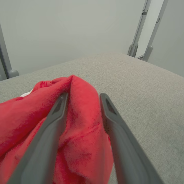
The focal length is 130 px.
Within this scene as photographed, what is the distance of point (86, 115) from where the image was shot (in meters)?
0.10

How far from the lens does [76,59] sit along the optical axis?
0.44 m

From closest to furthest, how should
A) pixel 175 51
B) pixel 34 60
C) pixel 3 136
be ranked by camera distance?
pixel 3 136, pixel 34 60, pixel 175 51

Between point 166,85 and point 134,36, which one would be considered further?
point 134,36

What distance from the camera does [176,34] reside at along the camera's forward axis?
2.364ft

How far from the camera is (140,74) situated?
1.259 ft

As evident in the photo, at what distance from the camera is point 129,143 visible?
67mm

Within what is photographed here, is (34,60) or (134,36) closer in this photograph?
(34,60)

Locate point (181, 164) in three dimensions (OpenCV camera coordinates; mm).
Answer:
(133, 108, 188)

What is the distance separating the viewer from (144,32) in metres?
1.09

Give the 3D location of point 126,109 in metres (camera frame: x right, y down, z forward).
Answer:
(0.069, 0.034, 0.255)

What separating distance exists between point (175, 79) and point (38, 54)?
58.1 centimetres

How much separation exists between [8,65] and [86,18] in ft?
1.54

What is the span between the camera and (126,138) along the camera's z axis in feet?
0.23

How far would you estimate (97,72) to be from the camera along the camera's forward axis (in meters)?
0.37

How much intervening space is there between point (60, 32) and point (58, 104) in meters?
0.62

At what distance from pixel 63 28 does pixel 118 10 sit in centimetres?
43.0

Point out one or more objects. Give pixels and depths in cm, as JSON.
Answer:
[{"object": "grey worktop", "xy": [167, 102], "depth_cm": 29.3}, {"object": "crumpled red garment", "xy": [1, 127], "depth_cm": 11.4}]
